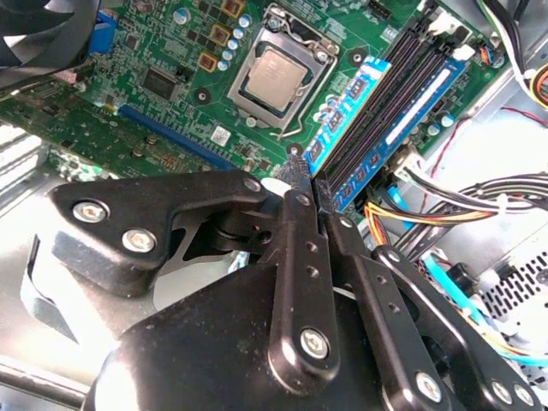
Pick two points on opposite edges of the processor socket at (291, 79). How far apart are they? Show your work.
Physical span ≈ 5.0 cm
Endpoints: (248, 53), (316, 94)
Apparent span = √((316 - 248)² + (94 - 53)²) = 79 px
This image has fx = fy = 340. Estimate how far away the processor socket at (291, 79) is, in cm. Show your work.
Distance from the camera = focal length · physical span / apparent span = 340 · 5.0 / 79 = 21.5 cm
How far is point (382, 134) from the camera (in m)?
0.231
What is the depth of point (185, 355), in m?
0.062
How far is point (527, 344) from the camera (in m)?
0.263
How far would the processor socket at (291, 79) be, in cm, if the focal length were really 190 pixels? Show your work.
Distance from the camera = focal length · physical span / apparent span = 190 · 5.0 / 79 = 12.0 cm
